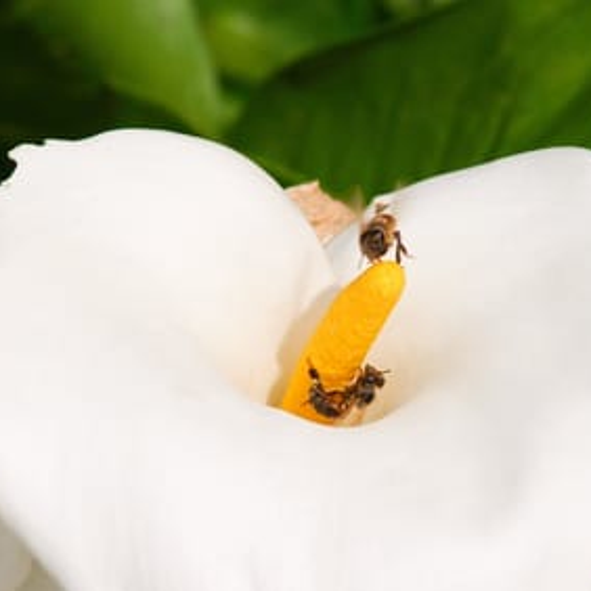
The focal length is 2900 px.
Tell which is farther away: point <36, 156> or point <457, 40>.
point <457, 40>

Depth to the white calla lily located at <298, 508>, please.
about 402 mm

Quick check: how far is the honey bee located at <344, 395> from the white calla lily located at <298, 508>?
about 59 mm

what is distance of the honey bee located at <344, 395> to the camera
about 459 mm

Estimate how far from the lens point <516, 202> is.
about 460 mm

